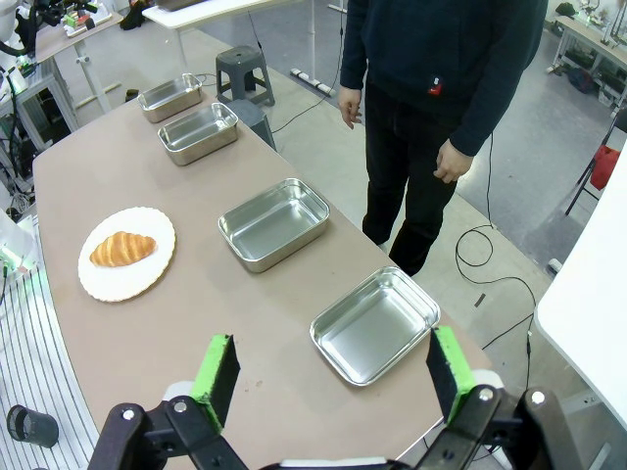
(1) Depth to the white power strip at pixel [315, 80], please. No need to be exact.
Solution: 101 in
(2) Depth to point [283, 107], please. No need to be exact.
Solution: 96 in
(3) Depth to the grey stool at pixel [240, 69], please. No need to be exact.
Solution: 82 in
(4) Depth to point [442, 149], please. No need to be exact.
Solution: 34 in
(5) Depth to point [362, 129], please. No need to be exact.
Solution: 90 in
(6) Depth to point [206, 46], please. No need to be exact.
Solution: 123 in
